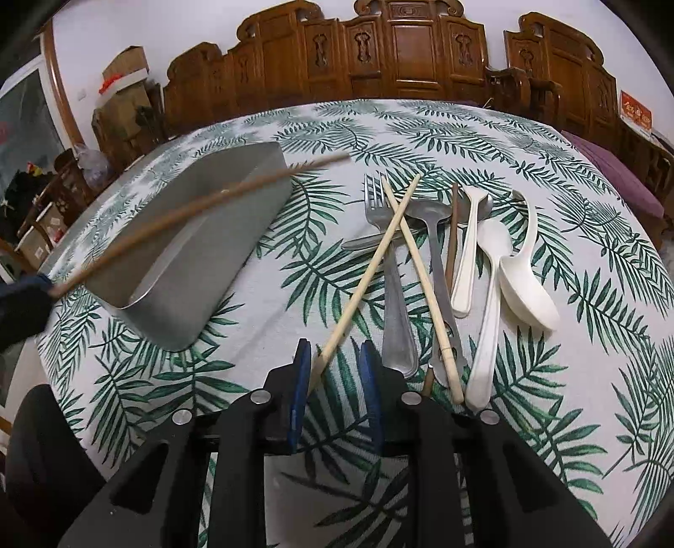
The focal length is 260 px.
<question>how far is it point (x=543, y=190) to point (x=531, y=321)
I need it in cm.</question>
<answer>21.3 cm</answer>
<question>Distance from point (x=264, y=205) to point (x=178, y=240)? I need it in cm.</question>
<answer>11.3 cm</answer>
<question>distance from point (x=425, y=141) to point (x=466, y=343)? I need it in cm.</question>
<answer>29.8 cm</answer>
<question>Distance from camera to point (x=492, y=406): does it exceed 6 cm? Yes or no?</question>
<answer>yes</answer>
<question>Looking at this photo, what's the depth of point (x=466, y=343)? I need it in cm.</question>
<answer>13.0 cm</answer>
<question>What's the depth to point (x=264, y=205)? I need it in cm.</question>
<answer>21.0 cm</answer>
